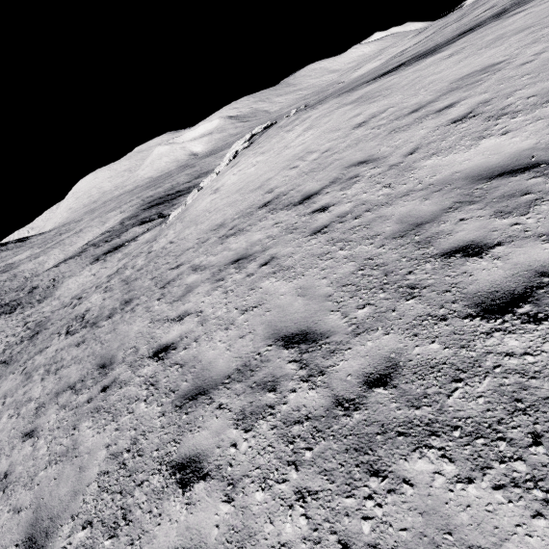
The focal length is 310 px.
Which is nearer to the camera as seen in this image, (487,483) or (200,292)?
(487,483)

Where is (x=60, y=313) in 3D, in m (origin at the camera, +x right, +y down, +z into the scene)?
(-14.96, 2.73, 22.29)

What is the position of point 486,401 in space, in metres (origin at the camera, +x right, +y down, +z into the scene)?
(1.62, 0.97, 2.28)

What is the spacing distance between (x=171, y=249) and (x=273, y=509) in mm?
12510

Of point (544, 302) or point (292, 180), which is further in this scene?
point (292, 180)

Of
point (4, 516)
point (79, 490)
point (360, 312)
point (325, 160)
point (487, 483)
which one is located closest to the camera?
point (487, 483)

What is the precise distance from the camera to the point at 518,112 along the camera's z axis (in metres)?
5.65

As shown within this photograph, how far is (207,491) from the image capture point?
10.1 ft

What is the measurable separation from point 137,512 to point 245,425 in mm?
1439

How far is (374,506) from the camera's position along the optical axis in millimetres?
2160

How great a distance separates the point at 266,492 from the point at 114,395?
443 centimetres

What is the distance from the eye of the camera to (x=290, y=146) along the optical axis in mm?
13655

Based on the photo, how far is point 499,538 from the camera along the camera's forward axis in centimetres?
169

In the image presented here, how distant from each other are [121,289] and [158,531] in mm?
12561

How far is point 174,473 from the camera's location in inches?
138

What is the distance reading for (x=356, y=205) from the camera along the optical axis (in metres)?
6.54

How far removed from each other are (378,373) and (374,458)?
0.80 metres

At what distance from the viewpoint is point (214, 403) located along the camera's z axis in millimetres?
4046

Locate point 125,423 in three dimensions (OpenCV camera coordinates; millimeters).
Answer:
(-2326, 2337, 4943)

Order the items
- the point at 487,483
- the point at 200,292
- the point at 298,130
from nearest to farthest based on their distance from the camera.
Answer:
the point at 487,483 < the point at 200,292 < the point at 298,130

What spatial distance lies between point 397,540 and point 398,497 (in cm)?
24

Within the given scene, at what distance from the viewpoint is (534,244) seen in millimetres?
3205

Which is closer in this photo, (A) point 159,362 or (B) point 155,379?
(B) point 155,379
